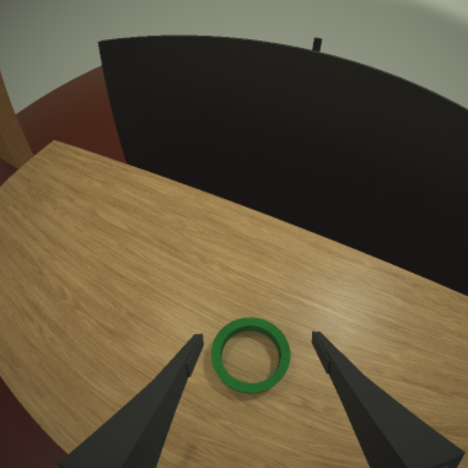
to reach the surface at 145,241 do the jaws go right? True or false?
False.
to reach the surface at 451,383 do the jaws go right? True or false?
True.
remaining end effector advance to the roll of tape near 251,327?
179 mm.
